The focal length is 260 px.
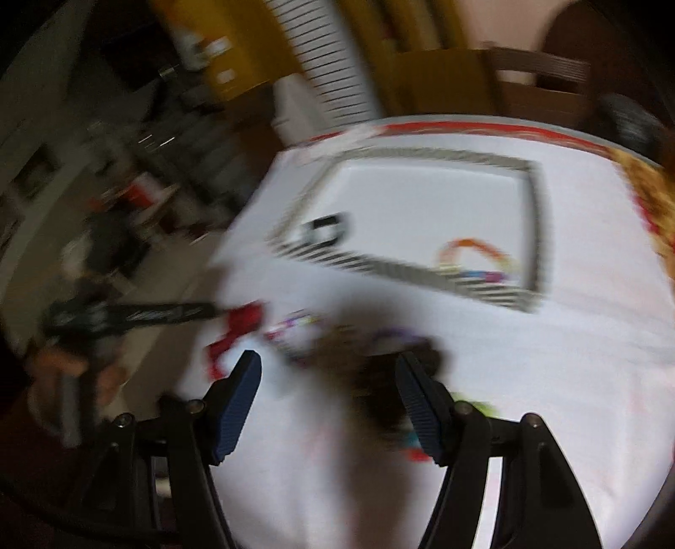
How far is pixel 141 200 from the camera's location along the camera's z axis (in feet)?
7.26

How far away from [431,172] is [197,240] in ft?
8.00

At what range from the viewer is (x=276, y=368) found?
0.878ft

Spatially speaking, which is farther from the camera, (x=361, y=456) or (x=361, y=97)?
(x=361, y=97)

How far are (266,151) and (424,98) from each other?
74.6cm

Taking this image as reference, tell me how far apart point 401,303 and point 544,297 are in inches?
6.19

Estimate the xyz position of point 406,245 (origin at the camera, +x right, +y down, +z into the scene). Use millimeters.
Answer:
(96, -52, 293)

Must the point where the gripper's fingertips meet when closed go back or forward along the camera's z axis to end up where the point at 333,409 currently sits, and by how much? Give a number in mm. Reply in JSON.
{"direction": "forward", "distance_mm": 92}

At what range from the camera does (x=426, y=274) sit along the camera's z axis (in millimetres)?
229

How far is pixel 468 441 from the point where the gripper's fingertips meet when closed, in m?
0.08

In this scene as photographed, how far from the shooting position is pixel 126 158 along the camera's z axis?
6.605ft

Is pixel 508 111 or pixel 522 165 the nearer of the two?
pixel 522 165

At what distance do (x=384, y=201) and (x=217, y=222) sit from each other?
2305 millimetres

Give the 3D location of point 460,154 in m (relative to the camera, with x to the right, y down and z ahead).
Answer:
(0.198, -0.198, 0.307)

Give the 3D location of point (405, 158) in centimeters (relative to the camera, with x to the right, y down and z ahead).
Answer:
(12.9, -21.1, 36.6)

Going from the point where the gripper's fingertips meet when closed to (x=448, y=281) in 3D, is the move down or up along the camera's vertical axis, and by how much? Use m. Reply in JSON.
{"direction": "up", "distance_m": 0.043}

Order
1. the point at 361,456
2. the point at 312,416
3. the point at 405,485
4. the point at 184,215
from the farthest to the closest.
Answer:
the point at 184,215, the point at 312,416, the point at 361,456, the point at 405,485

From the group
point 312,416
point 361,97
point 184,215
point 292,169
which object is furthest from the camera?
point 184,215

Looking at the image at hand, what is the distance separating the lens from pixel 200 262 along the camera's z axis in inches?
79.94

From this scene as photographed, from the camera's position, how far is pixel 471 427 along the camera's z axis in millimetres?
62

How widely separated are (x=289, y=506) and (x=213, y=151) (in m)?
2.91

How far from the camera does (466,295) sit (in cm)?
22.2

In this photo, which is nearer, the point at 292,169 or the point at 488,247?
the point at 488,247

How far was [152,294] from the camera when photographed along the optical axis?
213.7 centimetres

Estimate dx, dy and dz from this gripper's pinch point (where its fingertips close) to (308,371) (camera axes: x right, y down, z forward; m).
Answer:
(-0.019, 0.047, 0.124)

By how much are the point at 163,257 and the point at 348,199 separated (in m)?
2.82

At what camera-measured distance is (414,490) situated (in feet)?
0.50
